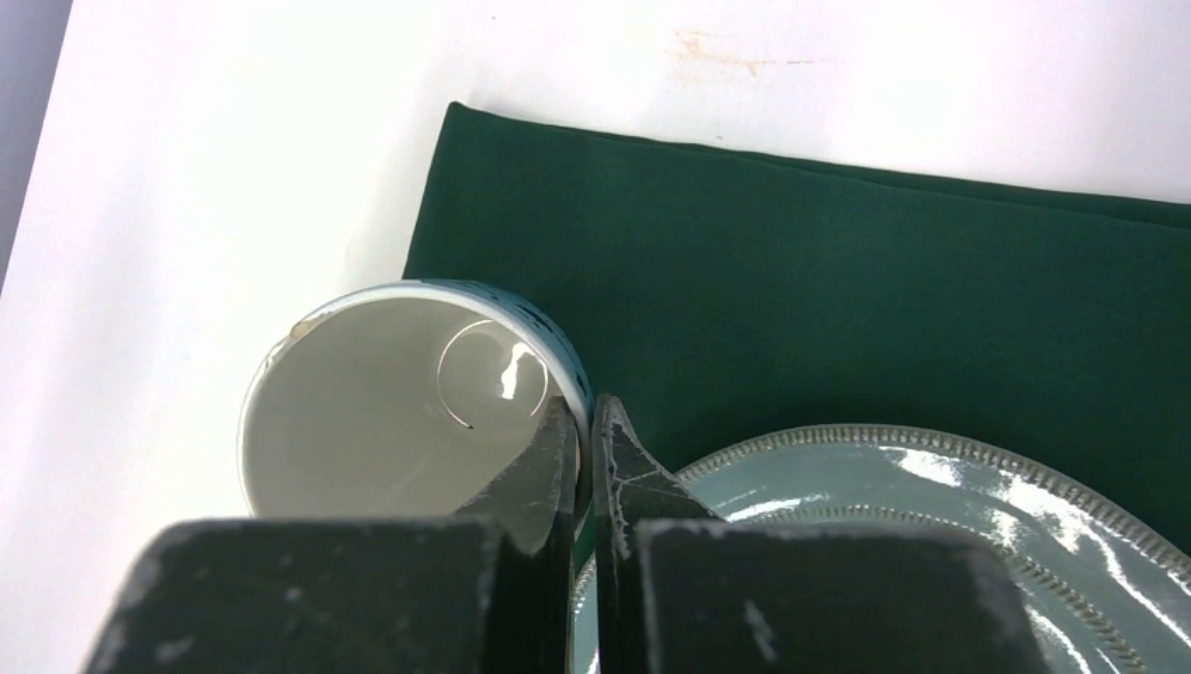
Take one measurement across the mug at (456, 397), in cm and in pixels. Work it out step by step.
Real size ≈ 7.8 cm
Opposite edges: (245, 401), (592, 395)
Apparent size = √((592 − 245)² + (401 − 395)²) = 347 px
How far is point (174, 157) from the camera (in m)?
0.36
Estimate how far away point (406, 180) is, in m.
0.30
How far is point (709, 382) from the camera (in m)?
0.23
